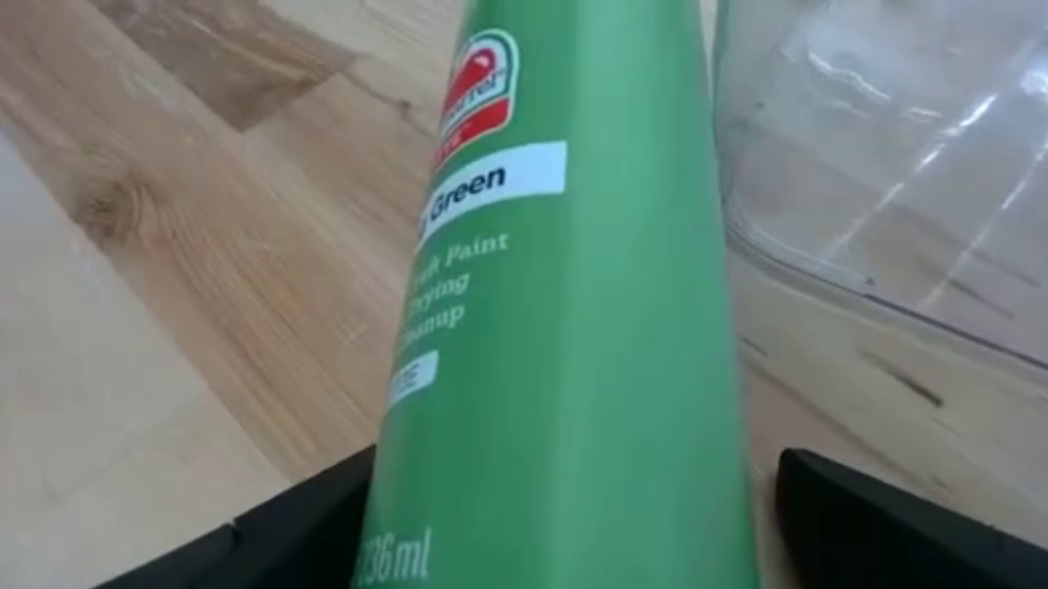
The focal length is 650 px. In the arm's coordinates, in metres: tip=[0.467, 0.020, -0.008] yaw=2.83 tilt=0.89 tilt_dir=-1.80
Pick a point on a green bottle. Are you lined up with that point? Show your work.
Green bottle: at (557, 588)
Going straight down, the gripper lands at: (591, 472)
Error right in the image ≈ -0.003 m
Error up in the image ≈ -0.025 m
Image right, in the arm's axes = (cos(yaw), sin(yaw)) = (cos(2.83), sin(2.83)) = (-0.952, 0.307)
Image up, in the arm's axes = (-sin(yaw), cos(yaw)) = (-0.307, -0.952)
Move = error right × image right + error up × image up = -0.003 × (-0.952, 0.307) + (-0.025) × (-0.307, -0.952) = (0.011, 0.023) m
Target = tip + move = (0.467, 0.020) + (0.011, 0.023) = (0.478, 0.043) m
Distance to move = √(0.011² + 0.023²) = 0.025 m
Lined up (within 0.02 m)? 0.025 ≥ 0.02, so no
